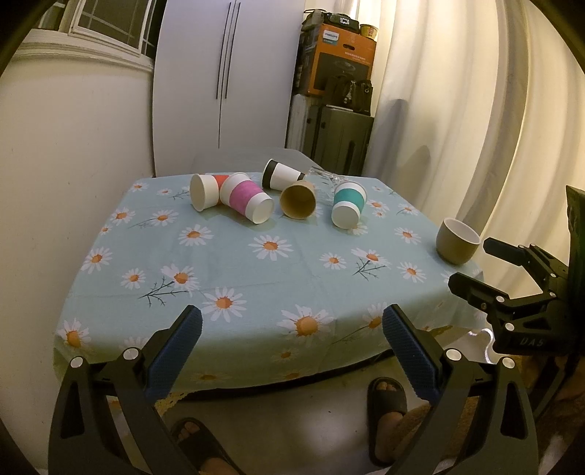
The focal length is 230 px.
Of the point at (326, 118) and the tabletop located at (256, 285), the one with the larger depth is the point at (326, 118).
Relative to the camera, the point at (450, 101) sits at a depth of 714 mm.
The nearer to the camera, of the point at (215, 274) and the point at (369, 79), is the point at (215, 274).
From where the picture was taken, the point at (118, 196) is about 879 mm away.
